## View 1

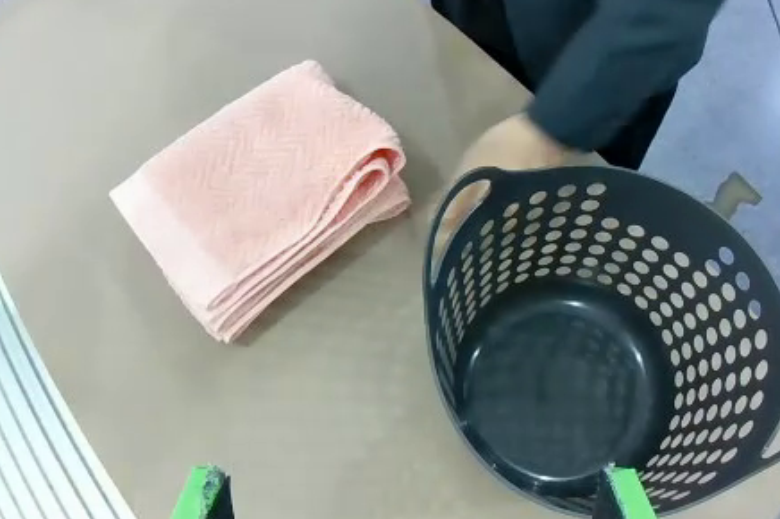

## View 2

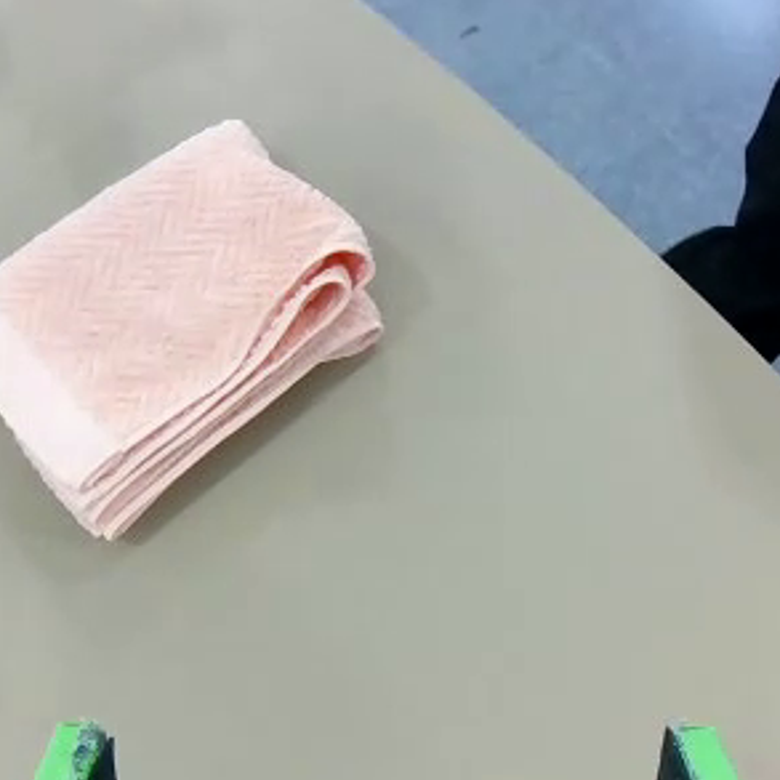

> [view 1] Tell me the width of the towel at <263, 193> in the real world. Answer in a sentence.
It measures about 247 mm.
